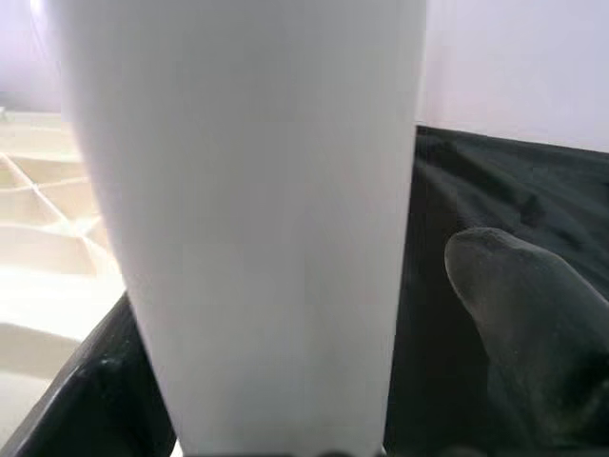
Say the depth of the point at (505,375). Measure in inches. The distance from the camera to the point at (505,375) is 2.9 inches.
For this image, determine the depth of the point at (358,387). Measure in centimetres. The point at (358,387) has a depth from the camera of 6.5 centimetres.
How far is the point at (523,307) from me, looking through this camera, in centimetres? The camera sees the point at (523,307) at a depth of 6.8 centimetres.
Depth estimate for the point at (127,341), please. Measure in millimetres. The depth of the point at (127,341) is 62 millimetres.
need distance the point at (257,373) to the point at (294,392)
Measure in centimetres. The estimated distance from the point at (294,392) to the point at (257,373) is 0.7 centimetres.
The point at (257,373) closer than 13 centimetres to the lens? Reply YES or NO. YES
